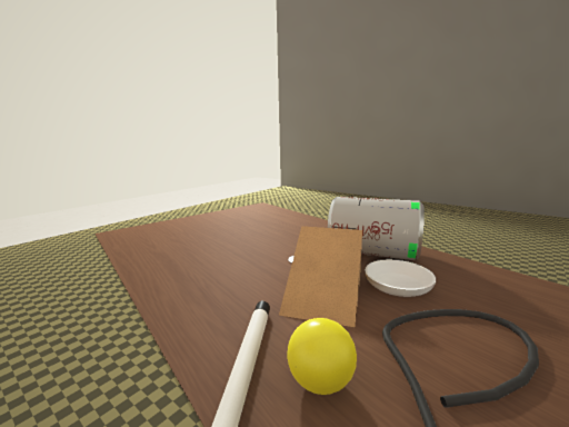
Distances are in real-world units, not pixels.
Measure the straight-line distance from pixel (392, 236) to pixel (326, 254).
approximately 0.095 m
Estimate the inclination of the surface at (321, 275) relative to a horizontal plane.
approximately 32 degrees
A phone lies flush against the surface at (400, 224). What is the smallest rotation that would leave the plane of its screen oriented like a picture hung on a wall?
approximately 26 degrees
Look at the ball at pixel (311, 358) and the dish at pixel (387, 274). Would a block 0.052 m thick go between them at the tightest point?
yes
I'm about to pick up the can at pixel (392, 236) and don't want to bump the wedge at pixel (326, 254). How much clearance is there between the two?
approximately 0.040 m
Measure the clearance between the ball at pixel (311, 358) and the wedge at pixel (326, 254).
approximately 0.045 m
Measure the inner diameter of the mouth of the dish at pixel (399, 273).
approximately 0.064 m
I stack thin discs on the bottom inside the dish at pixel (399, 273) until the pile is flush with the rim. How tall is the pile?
approximately 0.012 m
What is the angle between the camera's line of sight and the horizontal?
approximately 15 degrees
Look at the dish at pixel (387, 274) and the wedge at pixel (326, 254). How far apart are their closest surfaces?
approximately 0.005 m
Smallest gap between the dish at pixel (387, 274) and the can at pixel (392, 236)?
approximately 0.015 m
